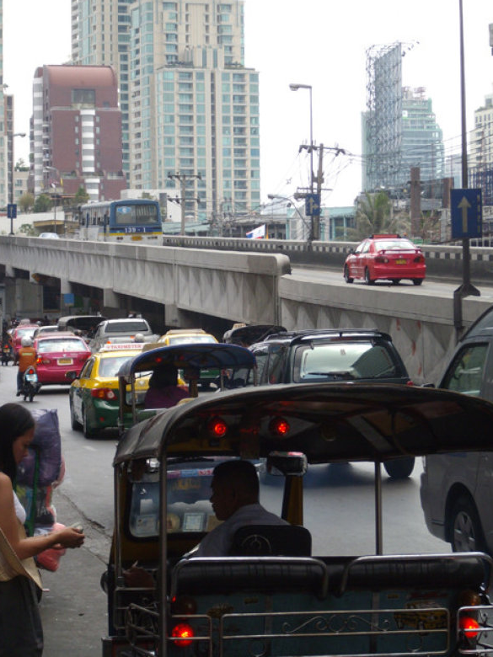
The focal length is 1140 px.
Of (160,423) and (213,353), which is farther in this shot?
(213,353)

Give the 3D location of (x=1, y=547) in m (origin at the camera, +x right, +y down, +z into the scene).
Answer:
(-0.99, 0.88, 4.59)

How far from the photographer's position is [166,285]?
47458 millimetres

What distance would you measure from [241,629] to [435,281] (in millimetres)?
35361

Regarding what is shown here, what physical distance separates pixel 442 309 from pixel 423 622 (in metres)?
18.4

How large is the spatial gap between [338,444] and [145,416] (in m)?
6.74

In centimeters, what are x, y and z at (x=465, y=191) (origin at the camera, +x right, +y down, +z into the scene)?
(446, -279, 2327)

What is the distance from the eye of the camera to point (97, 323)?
200 ft

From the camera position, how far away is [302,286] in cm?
3165

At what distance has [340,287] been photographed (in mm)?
28589

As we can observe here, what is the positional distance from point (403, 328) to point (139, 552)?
1950cm

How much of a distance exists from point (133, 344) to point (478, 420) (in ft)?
60.9

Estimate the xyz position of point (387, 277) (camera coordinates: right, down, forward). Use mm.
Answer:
(4255, -1542, 34551)

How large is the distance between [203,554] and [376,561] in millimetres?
744

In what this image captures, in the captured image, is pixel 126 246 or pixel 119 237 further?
pixel 119 237

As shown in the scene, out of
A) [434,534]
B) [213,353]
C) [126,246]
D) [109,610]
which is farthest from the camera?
[126,246]

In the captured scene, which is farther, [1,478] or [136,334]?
[136,334]

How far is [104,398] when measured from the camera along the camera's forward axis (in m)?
19.1

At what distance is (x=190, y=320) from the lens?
4784cm

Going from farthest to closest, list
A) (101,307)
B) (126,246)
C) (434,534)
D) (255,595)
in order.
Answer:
(101,307)
(126,246)
(434,534)
(255,595)

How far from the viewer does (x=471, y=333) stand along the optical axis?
336 inches

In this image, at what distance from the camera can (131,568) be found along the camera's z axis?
17.0 ft

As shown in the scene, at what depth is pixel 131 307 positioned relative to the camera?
63.1 m
